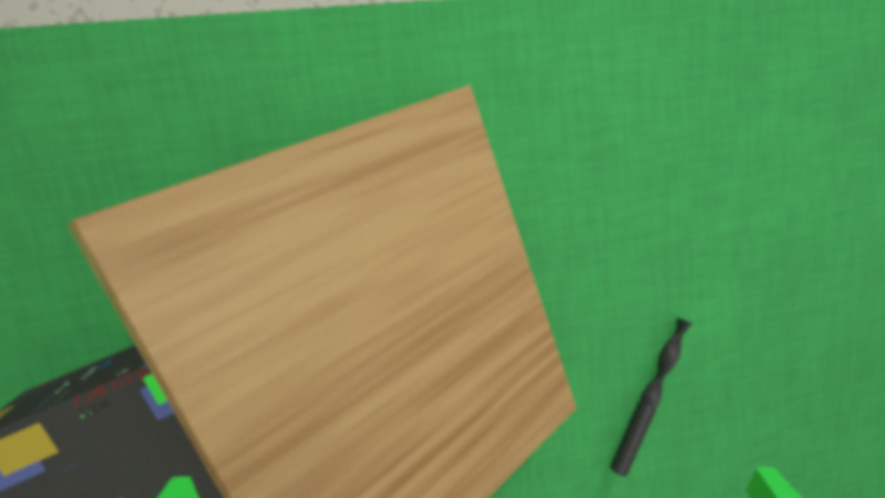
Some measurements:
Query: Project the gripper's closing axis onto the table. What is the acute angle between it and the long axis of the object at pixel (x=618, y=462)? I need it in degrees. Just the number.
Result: 66
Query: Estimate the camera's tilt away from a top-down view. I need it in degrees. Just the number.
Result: 18
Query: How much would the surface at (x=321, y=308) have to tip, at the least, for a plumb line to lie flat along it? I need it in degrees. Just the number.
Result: 66
